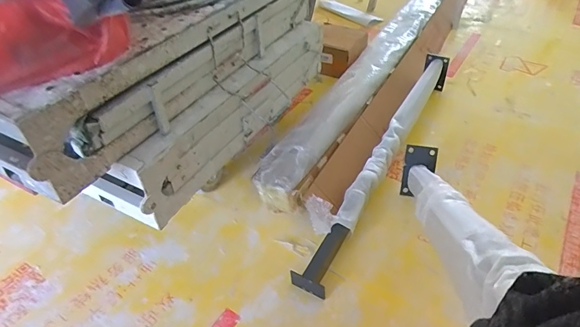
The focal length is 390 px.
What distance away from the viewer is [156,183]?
72.8 cm

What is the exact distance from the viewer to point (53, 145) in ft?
1.874

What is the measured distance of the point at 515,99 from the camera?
1.440m

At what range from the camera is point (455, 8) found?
1.846 m

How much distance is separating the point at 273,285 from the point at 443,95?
0.975 metres

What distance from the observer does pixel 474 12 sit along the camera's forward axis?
1.954 metres

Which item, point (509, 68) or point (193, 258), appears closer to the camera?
point (193, 258)

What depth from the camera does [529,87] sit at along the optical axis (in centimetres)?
147.7

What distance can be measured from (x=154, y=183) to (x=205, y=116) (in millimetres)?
176

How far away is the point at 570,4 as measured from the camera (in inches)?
77.67

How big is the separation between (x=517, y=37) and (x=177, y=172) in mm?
1721

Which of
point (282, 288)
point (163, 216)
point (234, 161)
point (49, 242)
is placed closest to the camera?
point (163, 216)

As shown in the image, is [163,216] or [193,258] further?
[193,258]

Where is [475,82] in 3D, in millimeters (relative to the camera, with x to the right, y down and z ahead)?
(727, -317, 1528)

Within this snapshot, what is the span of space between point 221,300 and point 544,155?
1045mm

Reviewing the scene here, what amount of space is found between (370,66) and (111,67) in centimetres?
98.8

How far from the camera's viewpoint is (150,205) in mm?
727

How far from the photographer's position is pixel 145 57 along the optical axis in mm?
655

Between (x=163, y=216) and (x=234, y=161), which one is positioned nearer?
(x=163, y=216)

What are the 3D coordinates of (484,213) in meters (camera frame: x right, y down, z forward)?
(0.520, 0.134, 1.042)

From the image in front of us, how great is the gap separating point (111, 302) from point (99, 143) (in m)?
0.441

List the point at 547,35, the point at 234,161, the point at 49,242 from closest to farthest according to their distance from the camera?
the point at 49,242
the point at 234,161
the point at 547,35

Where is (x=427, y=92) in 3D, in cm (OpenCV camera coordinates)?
(47.3, -24.6, 134.5)
